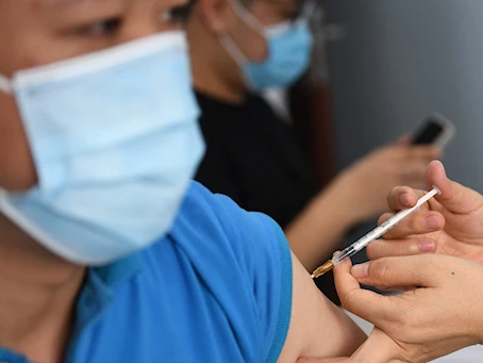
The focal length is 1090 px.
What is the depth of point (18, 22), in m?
0.641
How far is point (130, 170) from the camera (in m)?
0.668
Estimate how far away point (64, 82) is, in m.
0.650
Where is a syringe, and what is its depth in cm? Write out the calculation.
Pixel: (372, 235)
Endpoints: (313, 277), (438, 190)
Size in the image = sqrt((438 - 313)^2 + (277 - 190)^2) = 152 px
True size: about 11.0 cm
Depth = focal length * true size / size in the image = 1090 * 11.0 / 152 = 78.9 cm
